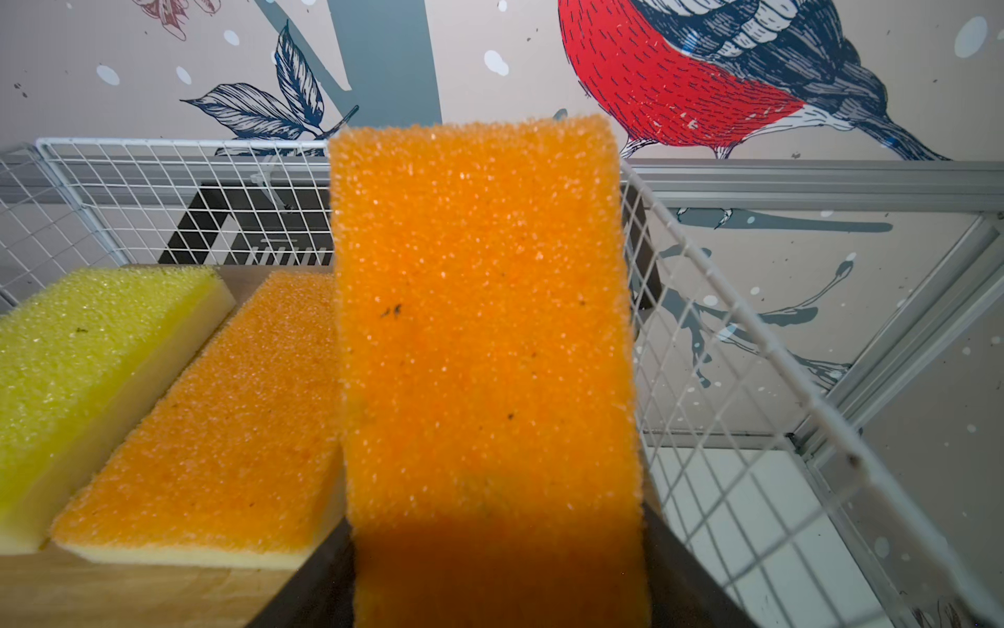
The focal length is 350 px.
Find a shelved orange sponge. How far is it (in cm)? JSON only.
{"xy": [500, 441], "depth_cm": 8.0}
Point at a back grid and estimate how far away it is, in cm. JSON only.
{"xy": [190, 197], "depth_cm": 34.2}
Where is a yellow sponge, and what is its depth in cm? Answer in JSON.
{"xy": [99, 343], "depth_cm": 13.9}
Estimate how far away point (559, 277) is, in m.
0.080
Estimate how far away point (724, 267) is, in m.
0.432
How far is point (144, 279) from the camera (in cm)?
17.2
